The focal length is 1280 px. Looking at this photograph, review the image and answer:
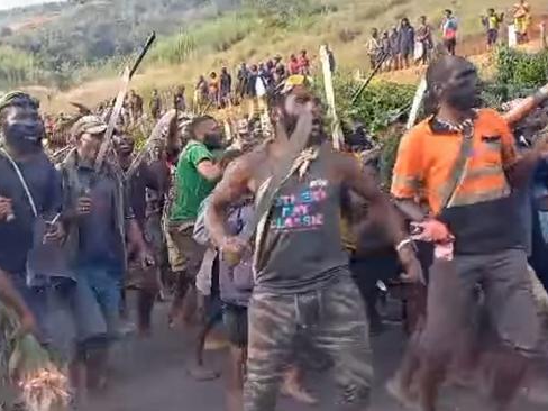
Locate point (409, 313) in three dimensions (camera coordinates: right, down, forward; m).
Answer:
(0.86, 0.69, 8.18)

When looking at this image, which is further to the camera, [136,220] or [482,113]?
[136,220]

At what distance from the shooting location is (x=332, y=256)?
202 inches

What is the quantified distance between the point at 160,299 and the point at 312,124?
530 cm

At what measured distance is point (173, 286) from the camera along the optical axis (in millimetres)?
9704

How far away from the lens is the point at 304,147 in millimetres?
5195

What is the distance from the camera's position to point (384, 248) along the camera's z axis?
25.4ft

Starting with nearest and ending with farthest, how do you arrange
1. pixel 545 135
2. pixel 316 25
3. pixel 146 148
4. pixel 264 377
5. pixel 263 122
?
pixel 264 377 < pixel 545 135 < pixel 263 122 < pixel 146 148 < pixel 316 25

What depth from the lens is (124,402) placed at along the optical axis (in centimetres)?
733

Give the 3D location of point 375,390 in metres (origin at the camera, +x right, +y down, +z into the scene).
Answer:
(0.56, 1.01, 7.05)

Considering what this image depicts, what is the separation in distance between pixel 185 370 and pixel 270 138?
3.03 m

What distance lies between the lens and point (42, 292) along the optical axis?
6.38 m

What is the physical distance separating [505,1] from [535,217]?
3078cm

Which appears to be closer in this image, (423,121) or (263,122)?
(423,121)

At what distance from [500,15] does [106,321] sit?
90.0ft

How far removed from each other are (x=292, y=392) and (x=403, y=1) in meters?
35.5

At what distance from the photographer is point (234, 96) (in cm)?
3128

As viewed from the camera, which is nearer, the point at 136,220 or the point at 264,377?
the point at 264,377

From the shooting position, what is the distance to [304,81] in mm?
5434

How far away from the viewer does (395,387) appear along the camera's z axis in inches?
262

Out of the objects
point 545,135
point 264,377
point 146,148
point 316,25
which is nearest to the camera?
point 264,377

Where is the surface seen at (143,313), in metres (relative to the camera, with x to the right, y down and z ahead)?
(-0.94, 0.77, 9.16)

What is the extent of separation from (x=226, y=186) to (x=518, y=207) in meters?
1.36
